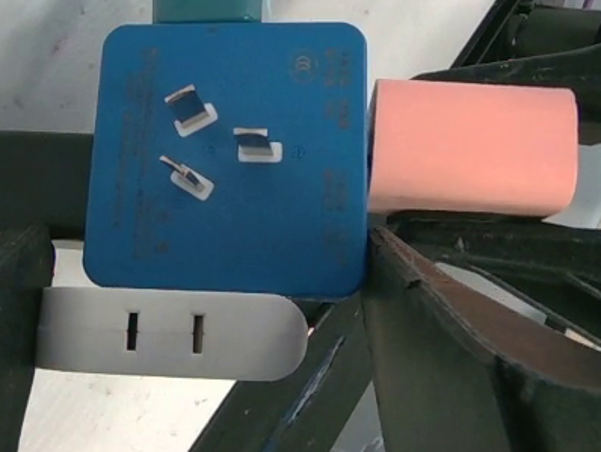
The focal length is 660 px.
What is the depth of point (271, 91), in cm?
14.4
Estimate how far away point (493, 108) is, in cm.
14.1
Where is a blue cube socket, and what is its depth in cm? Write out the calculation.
Position in the image: (233, 216)
Edges: (93, 147), (366, 163)
Span in pixels = sqrt((366 - 93)^2 + (163 - 147)^2) = 273 px
True span ≈ 5.9 cm
Distance from the camera = focal length * true span / span in pixels = 660 * 5.9 / 273 = 14.3 cm
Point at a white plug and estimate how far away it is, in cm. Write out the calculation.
Position in the image: (228, 336)
Edges: (39, 327), (306, 339)
Span in pixels = sqrt((306 - 39)^2 + (339 - 327)^2) = 267 px
True span ≈ 5.2 cm
Distance from the camera = focal length * true span / span in pixels = 660 * 5.2 / 267 = 12.9 cm
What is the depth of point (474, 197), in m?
0.142
